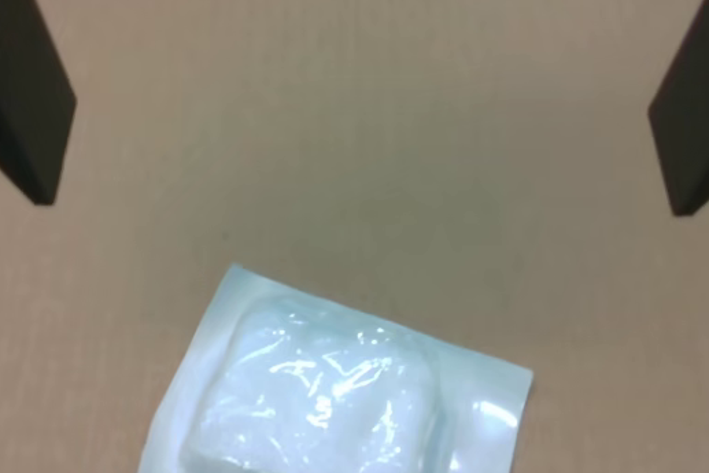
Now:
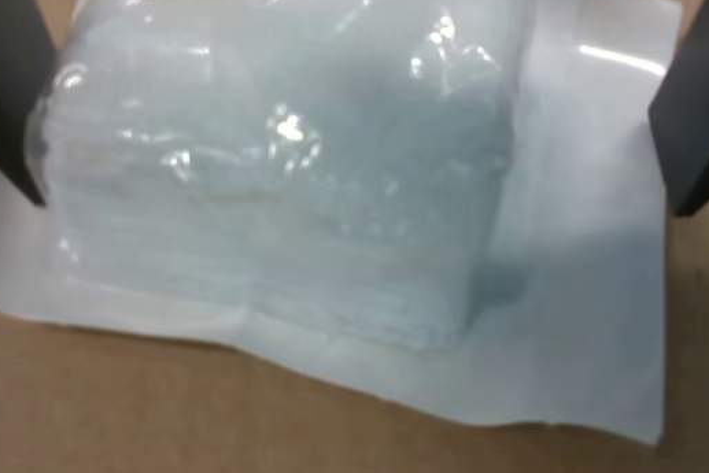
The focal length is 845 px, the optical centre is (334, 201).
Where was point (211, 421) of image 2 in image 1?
out of view
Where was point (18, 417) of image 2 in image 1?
out of view
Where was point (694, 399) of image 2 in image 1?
out of view
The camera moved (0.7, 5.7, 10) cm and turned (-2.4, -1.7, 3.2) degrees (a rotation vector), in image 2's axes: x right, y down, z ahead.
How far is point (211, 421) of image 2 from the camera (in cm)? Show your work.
Same point in image 1: out of view, so can't triangulate
Depth by eye ≈ 10.3 cm
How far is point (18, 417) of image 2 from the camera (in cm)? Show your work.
Same point in image 1: out of view, so can't triangulate
Depth by eye ≈ 10.3 cm
